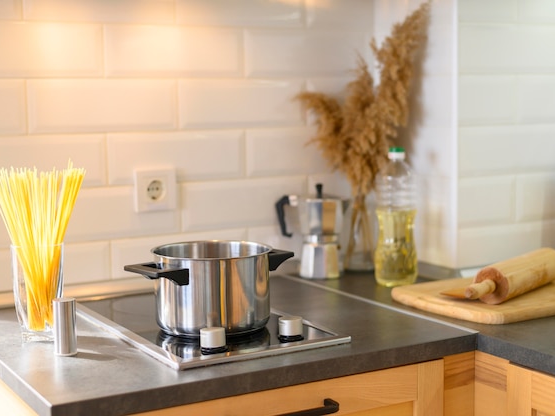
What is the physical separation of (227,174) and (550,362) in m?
0.88

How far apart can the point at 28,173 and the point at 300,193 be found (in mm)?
769

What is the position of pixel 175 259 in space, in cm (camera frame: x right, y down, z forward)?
(-16, 8, 142)

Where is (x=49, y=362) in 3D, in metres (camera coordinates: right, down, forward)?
(-0.34, 0.23, 1.33)

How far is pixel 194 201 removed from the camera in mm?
1938

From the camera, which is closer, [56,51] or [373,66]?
[56,51]

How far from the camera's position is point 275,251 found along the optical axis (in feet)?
5.13

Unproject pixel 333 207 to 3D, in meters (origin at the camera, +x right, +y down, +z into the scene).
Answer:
(0.12, 0.00, 1.96)

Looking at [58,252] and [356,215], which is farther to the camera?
[356,215]

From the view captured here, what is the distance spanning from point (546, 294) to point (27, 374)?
0.97 meters

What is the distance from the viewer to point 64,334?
1.36m

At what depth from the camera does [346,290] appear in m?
1.85

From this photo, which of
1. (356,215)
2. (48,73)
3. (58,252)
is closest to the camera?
(58,252)

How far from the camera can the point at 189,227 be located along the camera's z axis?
6.35 feet

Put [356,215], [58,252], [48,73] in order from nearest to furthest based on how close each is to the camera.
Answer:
[58,252] < [48,73] < [356,215]

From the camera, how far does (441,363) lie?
1.45 meters

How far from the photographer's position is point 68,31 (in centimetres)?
176

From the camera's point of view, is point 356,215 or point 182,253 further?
point 356,215

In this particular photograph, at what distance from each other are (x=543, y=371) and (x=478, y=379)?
0.16 meters

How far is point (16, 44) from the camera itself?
172cm

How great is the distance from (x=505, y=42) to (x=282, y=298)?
785 mm

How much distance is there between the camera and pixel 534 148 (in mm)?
2068

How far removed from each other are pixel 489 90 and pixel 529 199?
0.93ft
